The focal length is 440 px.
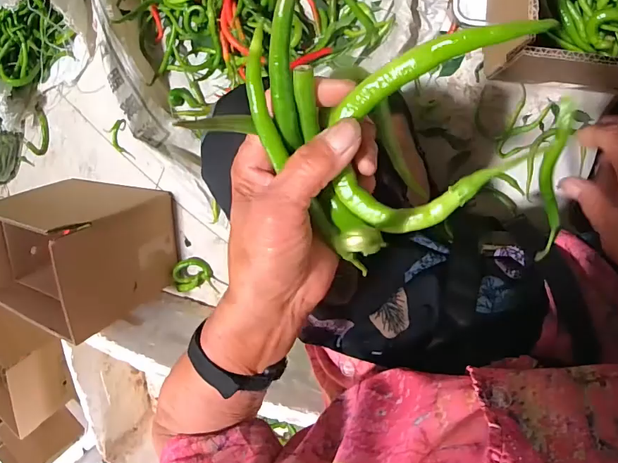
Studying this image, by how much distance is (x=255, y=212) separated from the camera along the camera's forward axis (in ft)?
0.716

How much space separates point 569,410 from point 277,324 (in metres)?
0.189

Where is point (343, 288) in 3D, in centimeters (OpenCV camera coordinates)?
(2.8, 4.9, 37.0)

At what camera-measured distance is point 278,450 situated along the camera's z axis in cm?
29.7

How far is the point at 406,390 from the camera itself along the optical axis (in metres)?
0.289

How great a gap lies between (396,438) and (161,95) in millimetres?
754

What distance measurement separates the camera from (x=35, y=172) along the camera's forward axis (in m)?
1.058

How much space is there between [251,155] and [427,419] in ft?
0.627

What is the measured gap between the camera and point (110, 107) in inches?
34.15

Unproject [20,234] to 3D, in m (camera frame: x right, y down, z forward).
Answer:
(-0.725, 0.041, 0.914)

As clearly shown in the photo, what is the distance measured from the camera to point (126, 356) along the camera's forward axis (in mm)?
732

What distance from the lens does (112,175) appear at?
933mm

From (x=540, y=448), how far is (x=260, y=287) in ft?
0.604

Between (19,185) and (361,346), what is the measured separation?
4.072 feet

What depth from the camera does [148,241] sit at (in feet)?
2.681

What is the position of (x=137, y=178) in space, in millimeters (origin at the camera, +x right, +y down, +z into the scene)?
(-378, -104, 897)

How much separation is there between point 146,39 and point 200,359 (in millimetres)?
739

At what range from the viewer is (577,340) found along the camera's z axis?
0.306 metres
